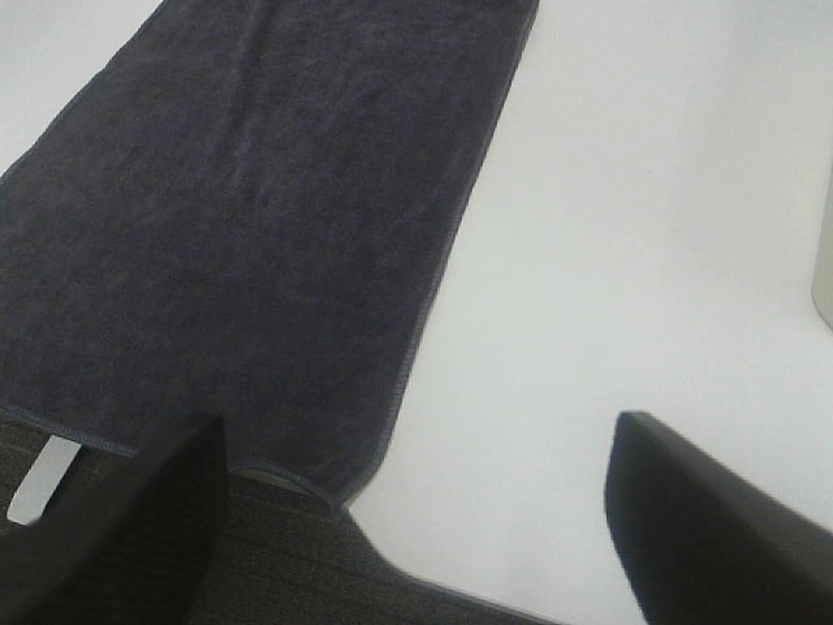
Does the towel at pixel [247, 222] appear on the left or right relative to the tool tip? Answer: Left
